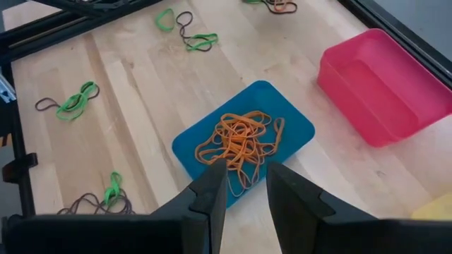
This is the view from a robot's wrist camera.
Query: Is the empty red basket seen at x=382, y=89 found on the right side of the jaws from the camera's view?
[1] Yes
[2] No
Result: 1
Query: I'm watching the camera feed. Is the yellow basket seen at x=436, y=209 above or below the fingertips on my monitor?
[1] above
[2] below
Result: 2
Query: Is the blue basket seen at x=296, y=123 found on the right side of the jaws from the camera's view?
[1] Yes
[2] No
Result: 1
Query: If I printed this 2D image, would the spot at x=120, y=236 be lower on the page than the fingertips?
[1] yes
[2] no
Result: 1
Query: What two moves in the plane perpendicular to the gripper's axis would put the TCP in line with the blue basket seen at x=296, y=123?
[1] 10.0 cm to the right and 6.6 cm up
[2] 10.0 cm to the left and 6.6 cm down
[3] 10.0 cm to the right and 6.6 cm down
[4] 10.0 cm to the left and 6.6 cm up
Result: 3
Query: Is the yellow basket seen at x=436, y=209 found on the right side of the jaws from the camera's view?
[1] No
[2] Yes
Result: 2
